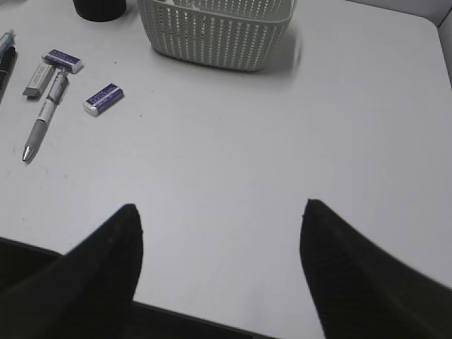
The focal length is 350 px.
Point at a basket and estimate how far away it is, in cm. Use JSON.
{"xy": [219, 32], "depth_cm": 43.8}
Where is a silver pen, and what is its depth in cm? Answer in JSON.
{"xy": [44, 122], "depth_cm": 40.7}
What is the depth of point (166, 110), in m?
0.444
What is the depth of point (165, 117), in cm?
43.7
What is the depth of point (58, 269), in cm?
7.8
